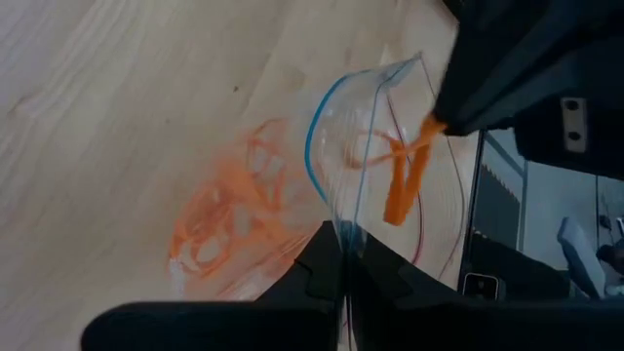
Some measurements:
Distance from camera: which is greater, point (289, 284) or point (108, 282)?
Point (108, 282)
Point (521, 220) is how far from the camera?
228.4 cm
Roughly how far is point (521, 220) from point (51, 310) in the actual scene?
268.8 cm
